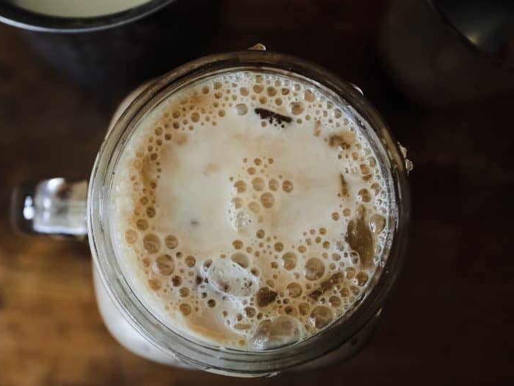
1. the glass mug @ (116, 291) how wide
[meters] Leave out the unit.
0.096
